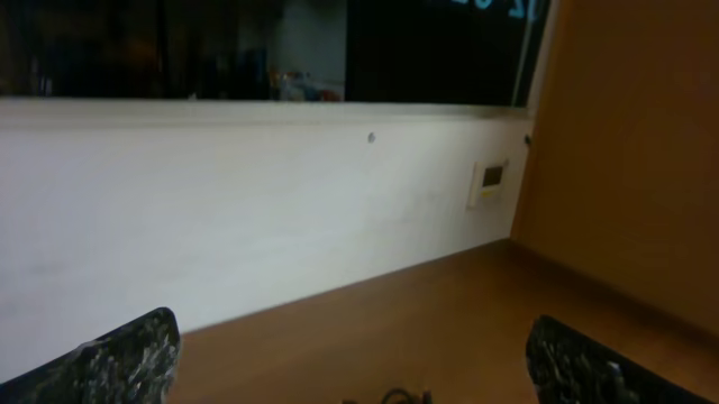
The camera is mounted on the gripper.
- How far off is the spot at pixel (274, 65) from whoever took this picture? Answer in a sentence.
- The distance from the camera to the spot at pixel (274, 65) is 65.0 centimetres.
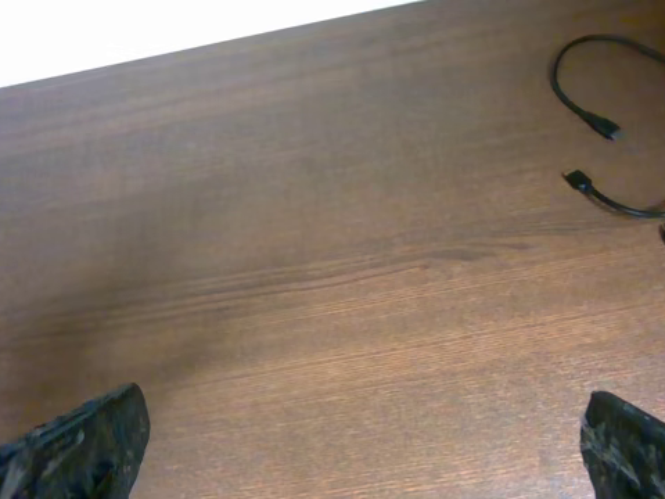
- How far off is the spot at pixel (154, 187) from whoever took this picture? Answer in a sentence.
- The distance from the camera to the spot at pixel (154, 187) is 53.1 centimetres.
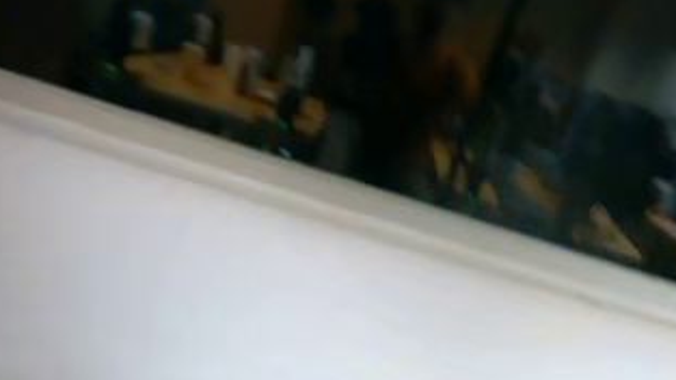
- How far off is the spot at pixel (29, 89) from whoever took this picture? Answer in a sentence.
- The distance from the camera to the spot at pixel (29, 89) is 60.3 centimetres.
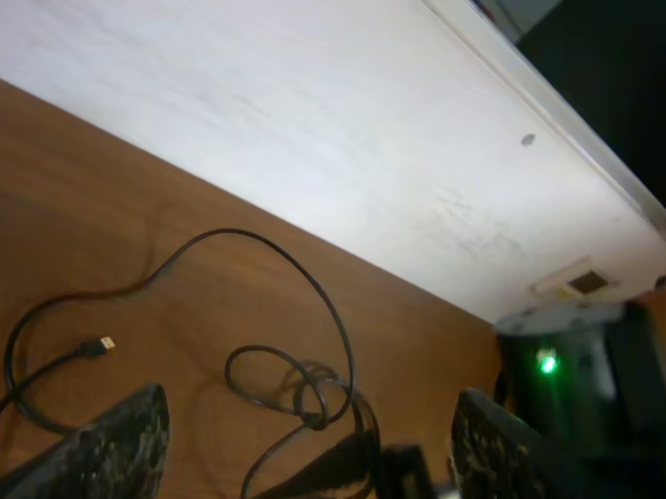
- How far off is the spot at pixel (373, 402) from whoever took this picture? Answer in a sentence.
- The distance from the camera to the spot at pixel (373, 402) is 64.2 centimetres.
